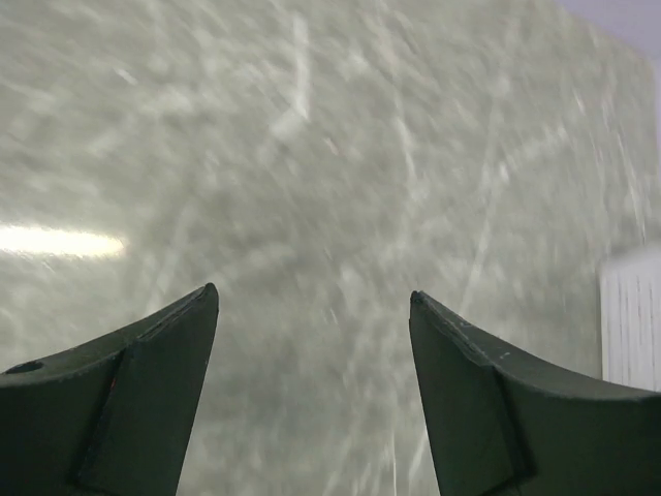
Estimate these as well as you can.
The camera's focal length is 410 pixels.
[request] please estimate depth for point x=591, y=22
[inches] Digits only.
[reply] 24.0
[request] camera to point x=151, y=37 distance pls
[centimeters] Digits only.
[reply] 31.7
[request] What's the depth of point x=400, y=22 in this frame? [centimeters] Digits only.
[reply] 43.5
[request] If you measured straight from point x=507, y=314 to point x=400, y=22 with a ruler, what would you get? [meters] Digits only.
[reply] 0.347
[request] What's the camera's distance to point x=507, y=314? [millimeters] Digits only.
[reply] 463
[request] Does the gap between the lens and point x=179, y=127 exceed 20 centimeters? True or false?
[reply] True
